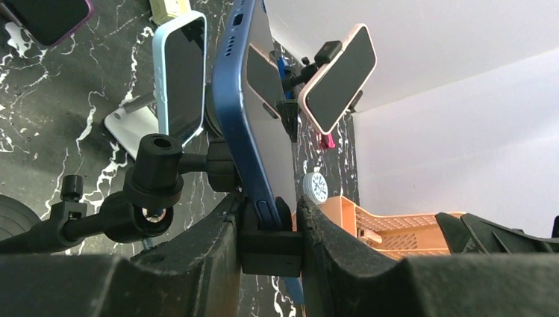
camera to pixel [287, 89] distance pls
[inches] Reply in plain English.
Measured from the camera, pixel [287, 89] is 18.4 inches away.
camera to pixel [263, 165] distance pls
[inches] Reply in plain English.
Measured from the camera, pixel [263, 165] is 3.9 inches away.
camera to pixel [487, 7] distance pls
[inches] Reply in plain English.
Measured from the camera, pixel [487, 7] is 28.8 inches away.
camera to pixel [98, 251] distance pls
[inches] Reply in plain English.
Measured from the camera, pixel [98, 251] is 13.7 inches away.
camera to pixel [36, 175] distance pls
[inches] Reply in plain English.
Measured from the camera, pixel [36, 175] is 12.6 inches away.
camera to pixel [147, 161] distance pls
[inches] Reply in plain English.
Measured from the camera, pixel [147, 161] is 5.8 inches away.
